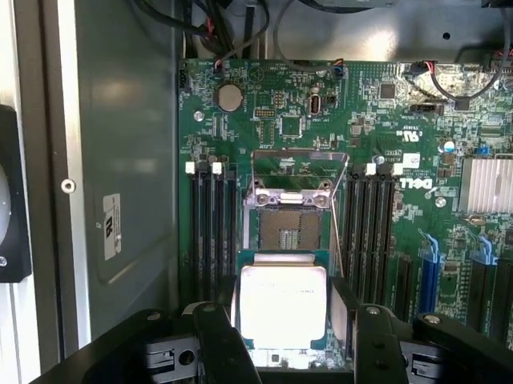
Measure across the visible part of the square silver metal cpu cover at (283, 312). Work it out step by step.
Actual span ≈ 3.7 cm
Opposite edges: (283, 264), (283, 348)
Span in the image = 348 − 264 = 84 px
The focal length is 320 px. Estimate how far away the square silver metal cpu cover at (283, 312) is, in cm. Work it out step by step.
Distance = focal length × actual span / span in the image = 320 × 3.7 / 84 = 14.1 cm
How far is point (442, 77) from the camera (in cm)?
23.7
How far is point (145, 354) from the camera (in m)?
0.091
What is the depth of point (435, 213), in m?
0.252
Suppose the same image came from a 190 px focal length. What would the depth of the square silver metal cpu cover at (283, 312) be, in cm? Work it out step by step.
Distance = focal length × actual span / span in the image = 190 × 3.7 / 84 = 8.4 cm
